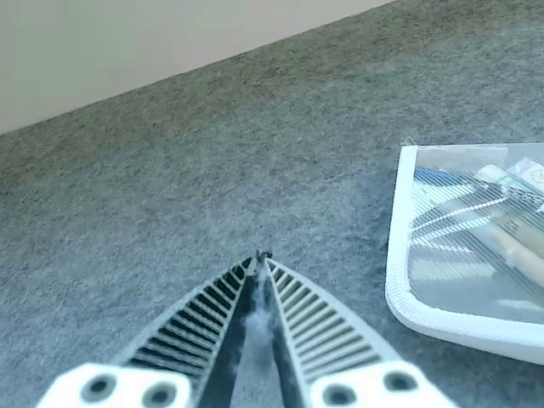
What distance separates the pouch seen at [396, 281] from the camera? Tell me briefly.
21.1 cm.
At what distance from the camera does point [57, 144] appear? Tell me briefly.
About 43.7 cm from the camera.
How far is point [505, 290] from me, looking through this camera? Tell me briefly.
Its depth is about 20.9 cm.
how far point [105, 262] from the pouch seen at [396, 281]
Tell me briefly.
Close to 21.8 cm.
